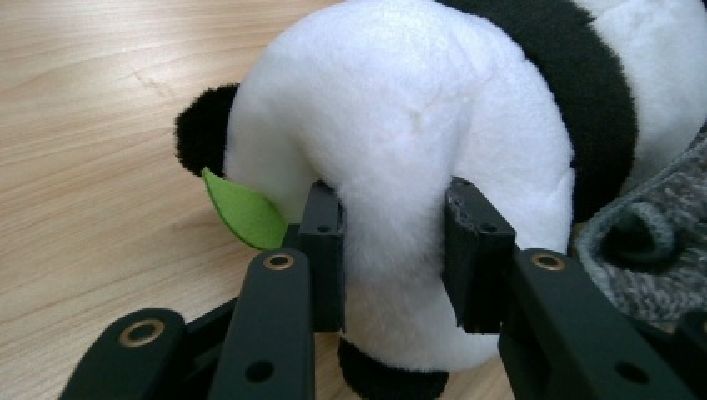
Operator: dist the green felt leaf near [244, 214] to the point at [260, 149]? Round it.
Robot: 2 centimetres.
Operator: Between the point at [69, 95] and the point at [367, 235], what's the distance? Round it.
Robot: 19 centimetres.
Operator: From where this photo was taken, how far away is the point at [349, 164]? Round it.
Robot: 9 centimetres.
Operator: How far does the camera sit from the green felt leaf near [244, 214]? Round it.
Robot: 12 centimetres.
